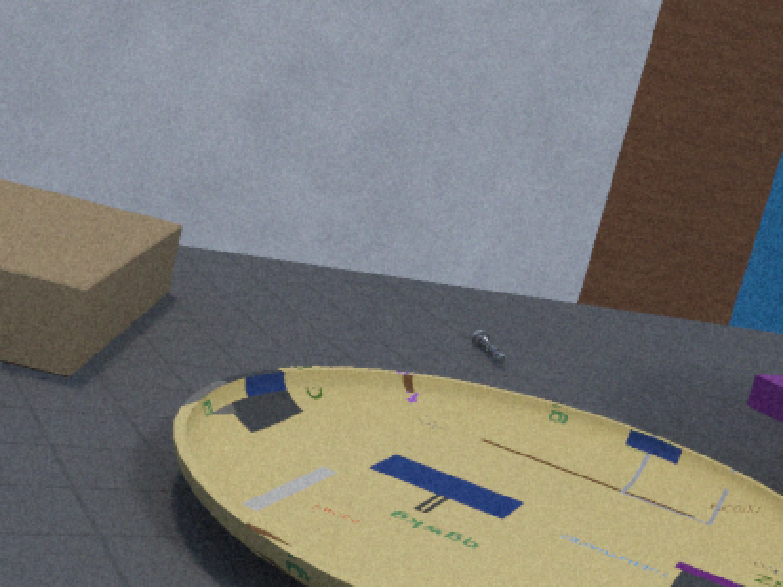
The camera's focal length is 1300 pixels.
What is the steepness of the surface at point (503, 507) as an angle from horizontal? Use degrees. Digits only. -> 0
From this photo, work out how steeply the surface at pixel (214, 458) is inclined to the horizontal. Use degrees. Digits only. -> 26
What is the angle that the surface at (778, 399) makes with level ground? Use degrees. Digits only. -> 89
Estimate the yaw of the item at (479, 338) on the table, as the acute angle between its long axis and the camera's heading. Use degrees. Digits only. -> 17
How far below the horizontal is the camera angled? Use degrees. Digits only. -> 12
